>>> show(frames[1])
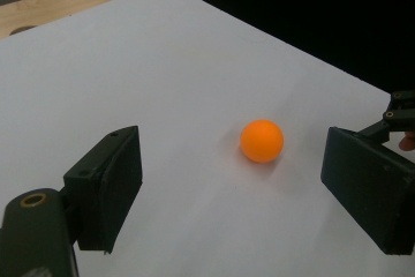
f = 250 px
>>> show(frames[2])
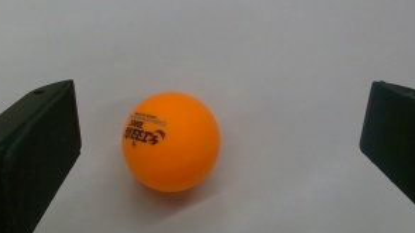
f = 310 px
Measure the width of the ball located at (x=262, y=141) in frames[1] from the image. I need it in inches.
It measures about 1.5 inches.

